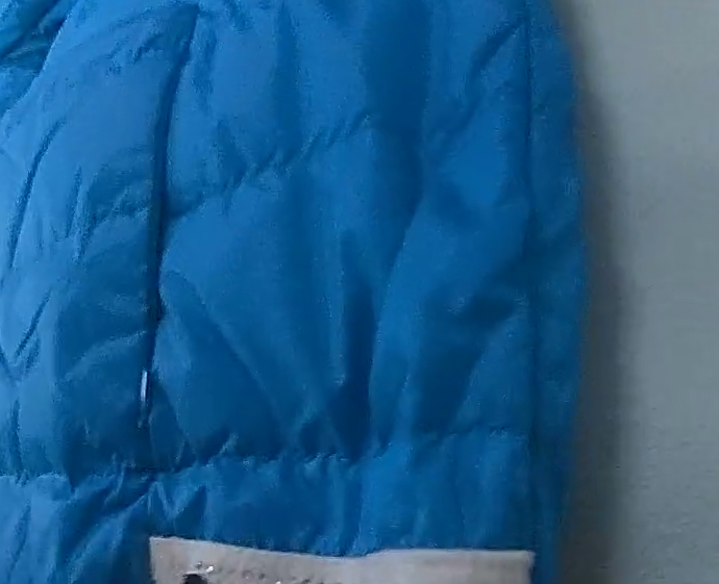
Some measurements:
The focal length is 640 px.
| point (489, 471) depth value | 0.09 metres |
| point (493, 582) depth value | 0.08 metres |
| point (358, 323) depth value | 0.12 metres |
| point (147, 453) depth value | 0.14 metres |
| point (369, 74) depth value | 0.14 metres |
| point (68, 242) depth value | 0.17 metres |
